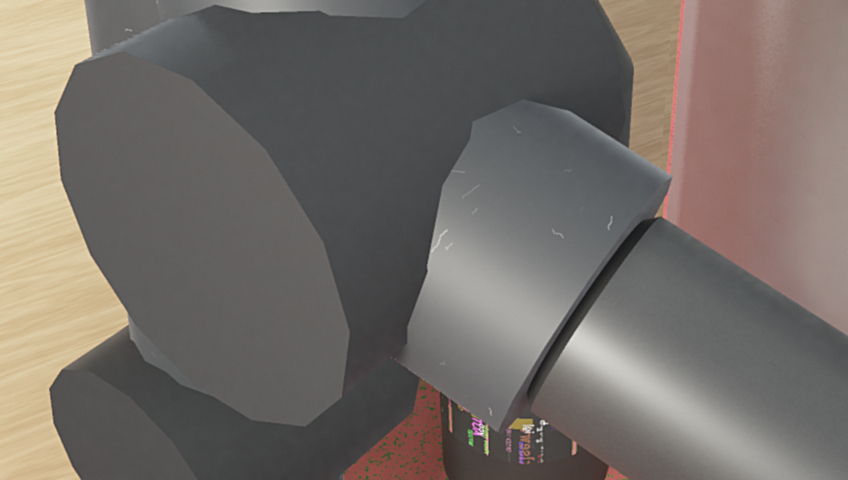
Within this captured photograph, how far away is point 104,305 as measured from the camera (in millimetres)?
596

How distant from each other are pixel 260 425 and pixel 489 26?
20.3 cm

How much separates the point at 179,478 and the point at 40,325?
177mm

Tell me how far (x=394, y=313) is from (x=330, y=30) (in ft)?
0.202

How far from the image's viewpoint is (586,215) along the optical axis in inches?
10.82

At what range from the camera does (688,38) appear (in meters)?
1.308

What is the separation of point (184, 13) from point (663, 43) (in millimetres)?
439

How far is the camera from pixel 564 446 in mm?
625

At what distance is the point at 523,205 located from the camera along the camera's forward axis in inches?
10.84

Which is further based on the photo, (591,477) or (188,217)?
(591,477)

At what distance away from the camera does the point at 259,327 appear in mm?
286

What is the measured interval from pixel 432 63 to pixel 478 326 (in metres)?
0.057

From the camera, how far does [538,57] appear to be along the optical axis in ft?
0.980

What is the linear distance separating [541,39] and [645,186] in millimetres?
44

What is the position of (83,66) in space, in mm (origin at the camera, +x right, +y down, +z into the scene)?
(-74, -37, 280)

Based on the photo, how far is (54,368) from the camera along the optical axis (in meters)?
0.600

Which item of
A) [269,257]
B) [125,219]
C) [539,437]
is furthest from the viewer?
[539,437]

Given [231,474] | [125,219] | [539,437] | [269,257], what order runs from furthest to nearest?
[539,437], [231,474], [125,219], [269,257]

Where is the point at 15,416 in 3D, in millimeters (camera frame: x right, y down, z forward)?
(-190, 82, 603)

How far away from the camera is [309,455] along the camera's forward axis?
1.516 ft

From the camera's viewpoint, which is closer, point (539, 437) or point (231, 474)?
point (231, 474)

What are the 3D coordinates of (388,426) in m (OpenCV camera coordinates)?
(-0.014, 0.072, 0.502)
